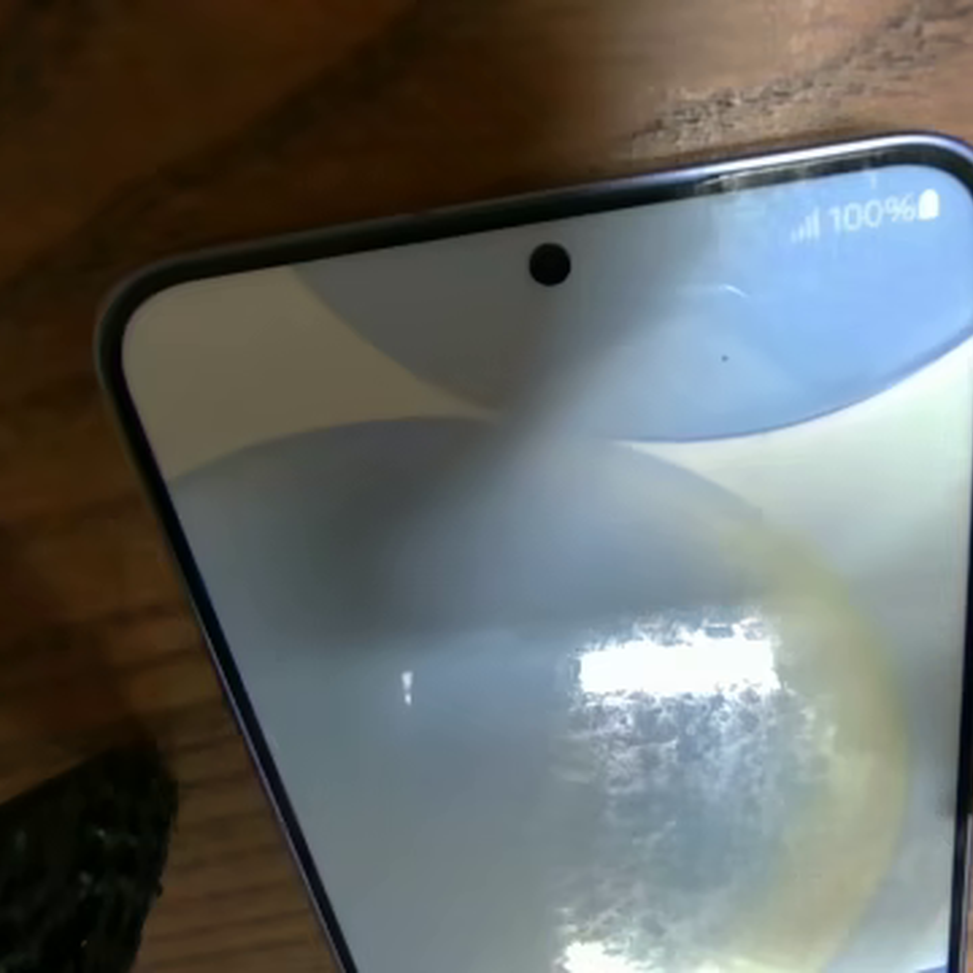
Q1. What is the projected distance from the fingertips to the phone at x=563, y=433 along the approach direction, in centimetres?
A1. about 0.8cm

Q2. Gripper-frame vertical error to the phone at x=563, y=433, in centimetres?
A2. 3.9cm up

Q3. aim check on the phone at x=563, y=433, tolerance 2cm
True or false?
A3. false

